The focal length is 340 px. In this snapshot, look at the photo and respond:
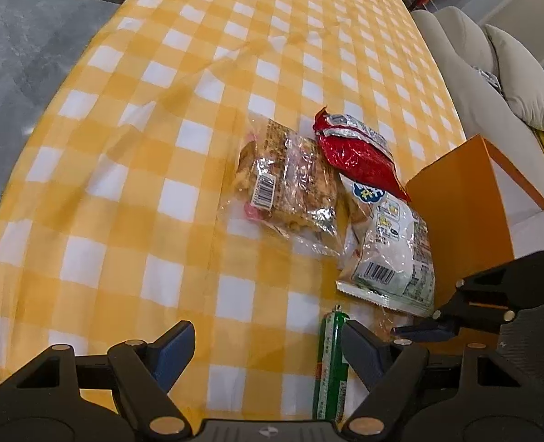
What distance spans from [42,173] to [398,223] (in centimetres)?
27.8

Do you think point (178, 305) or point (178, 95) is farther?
point (178, 95)

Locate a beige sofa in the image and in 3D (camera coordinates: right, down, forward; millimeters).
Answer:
(462, 82), at (552, -414, 819)

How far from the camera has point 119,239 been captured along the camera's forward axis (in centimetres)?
20.8

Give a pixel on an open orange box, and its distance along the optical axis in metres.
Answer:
(476, 216), 0.267 metres

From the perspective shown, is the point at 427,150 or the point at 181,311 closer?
the point at 181,311

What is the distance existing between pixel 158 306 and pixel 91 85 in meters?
0.195

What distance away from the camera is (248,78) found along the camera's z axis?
32.9 cm

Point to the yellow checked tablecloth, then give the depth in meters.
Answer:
[176, 148], 0.256 meters

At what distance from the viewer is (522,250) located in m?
0.387

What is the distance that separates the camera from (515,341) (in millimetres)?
124

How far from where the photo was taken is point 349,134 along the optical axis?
1.001 ft

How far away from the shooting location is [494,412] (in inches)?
2.06

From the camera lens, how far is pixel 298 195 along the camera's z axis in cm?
25.4

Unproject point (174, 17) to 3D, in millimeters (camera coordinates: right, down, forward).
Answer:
(-109, -233, 324)

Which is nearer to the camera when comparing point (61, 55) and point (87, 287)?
point (87, 287)

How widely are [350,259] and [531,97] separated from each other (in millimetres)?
1158

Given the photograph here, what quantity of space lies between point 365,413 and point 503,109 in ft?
3.693

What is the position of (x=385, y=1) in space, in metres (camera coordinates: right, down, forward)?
(0.298, -0.584, 0.719)

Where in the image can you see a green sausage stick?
(329, 370)

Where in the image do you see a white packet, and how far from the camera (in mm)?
(394, 252), 258 mm

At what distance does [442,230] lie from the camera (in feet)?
0.987

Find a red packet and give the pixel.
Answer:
(352, 153)
